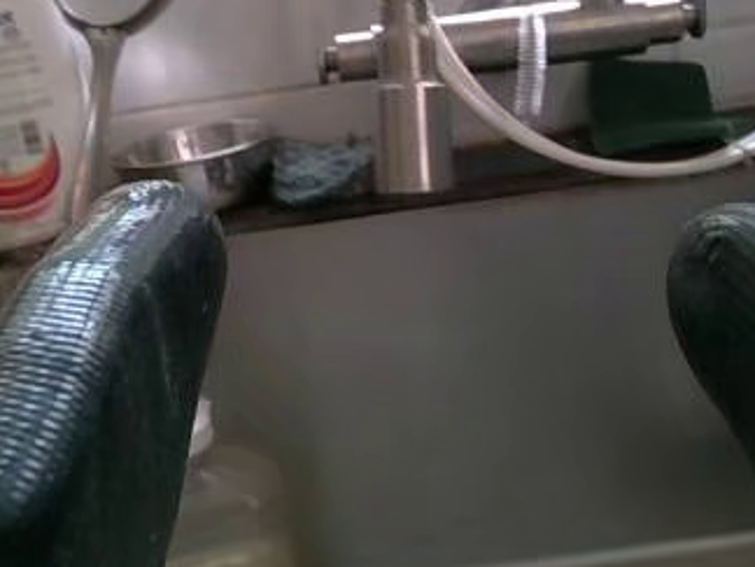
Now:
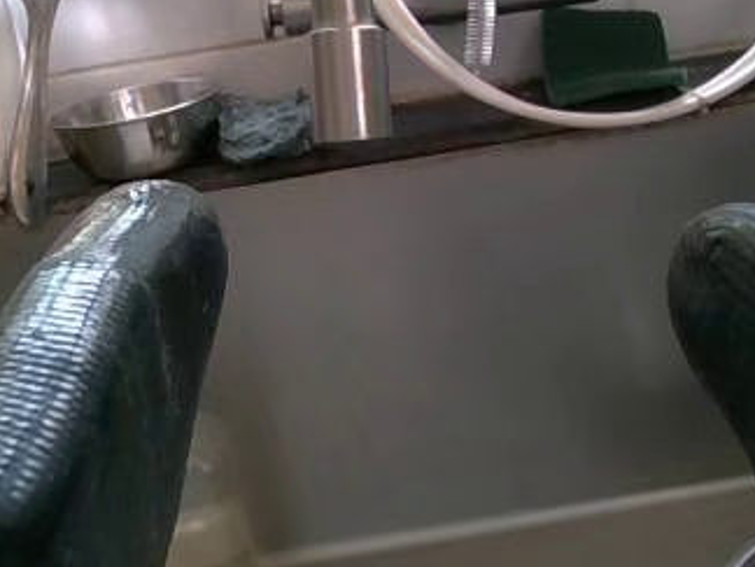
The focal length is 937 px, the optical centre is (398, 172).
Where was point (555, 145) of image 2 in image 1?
[599, 193]
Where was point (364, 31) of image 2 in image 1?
[428, 88]
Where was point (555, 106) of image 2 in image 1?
[602, 155]
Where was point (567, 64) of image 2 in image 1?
[613, 113]
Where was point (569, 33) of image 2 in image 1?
[616, 83]
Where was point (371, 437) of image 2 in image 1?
[413, 476]
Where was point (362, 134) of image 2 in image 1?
[425, 187]
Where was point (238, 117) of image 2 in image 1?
[292, 160]
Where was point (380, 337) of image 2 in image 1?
[425, 377]
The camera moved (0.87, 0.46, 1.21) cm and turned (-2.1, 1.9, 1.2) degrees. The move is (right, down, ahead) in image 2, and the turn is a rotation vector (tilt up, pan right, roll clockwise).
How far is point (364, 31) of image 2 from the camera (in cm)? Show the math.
Match in image 1: (428, 88)
Lens distortion: small
Corrected for the turn = (428, 88) rotated by (2.1, -1.9, -1.2) degrees = (395, 53)
Parallax in x = 395 - 364 = 31 px
Pixels from centre = 395 - 398 = -3 px
Depth = (focal length * move right - pixels from centre * move ahead) / parallax = (937 * 0.87 - (-3) * 1.21) / 31 = (815.19 - (-3.63)) / 31 = 818.82 / 31 = 26.4 cm
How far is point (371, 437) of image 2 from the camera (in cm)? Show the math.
Match in image 1: (413, 476)
Lens distortion: small
Corrected for the turn = (413, 476) rotated by (2.1, -1.9, -1.2) degrees = (388, 438)
Parallax in x = 388 - 371 = 17 px
Pixels from centre = 388 - 398 = -10 px
Depth = (focal length * move right - pixels from centre * move ahead) / parallax = (937 * 0.87 - (-10) * 1.21) / 17 = (815.19 - (-12.1)) / 17 = 827.29 / 17 = 48.7 cm
